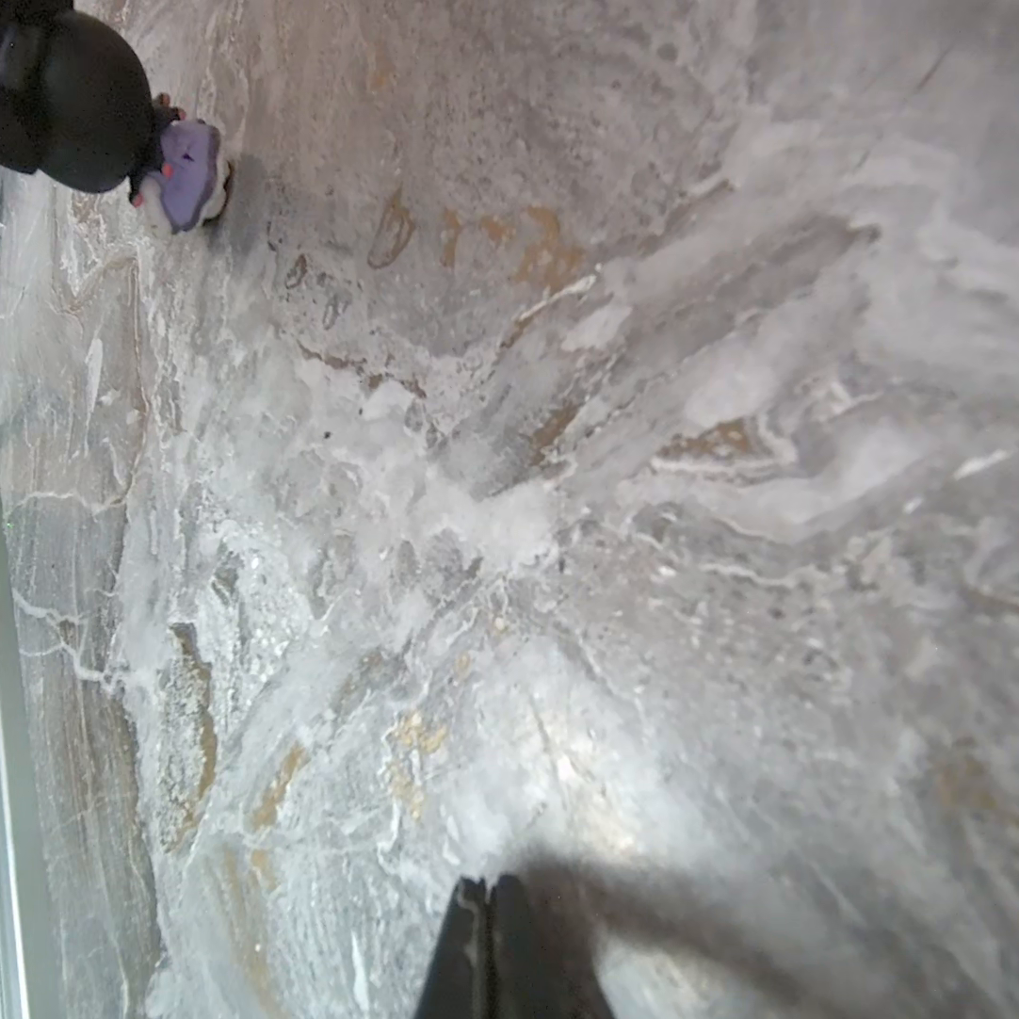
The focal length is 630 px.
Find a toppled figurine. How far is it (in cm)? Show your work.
Location: (181, 186)
Opposite edges: (145, 158), (231, 183)
Apparent span = sqrt((231 - 145)**2 + (183 - 158)**2) = 90 px
Real span ~ 2.5 cm
Distance = focal length * real span / apparent span = 630 * 2.5 / 90 = 17.5 cm
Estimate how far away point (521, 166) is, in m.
0.117
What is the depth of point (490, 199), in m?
0.120
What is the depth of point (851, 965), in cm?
7.1
